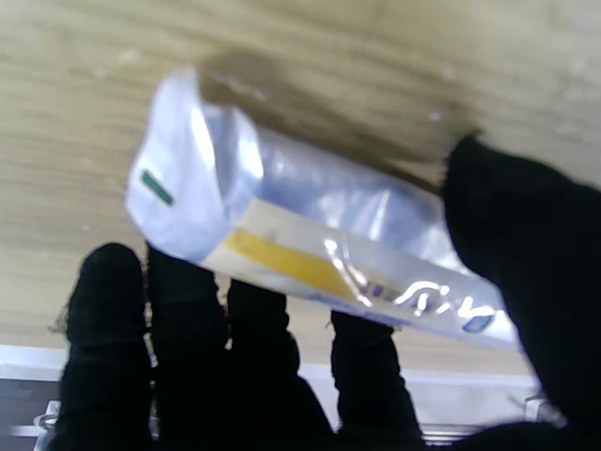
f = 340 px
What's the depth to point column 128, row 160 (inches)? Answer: I'd estimate 3.1 inches.
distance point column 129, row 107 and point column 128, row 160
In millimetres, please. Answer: Around 17 millimetres.
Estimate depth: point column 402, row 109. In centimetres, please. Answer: Estimated at 6.2 centimetres.
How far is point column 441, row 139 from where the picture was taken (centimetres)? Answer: Its depth is about 6.8 centimetres.
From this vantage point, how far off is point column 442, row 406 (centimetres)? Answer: Roughly 48.6 centimetres.
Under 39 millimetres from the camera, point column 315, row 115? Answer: no
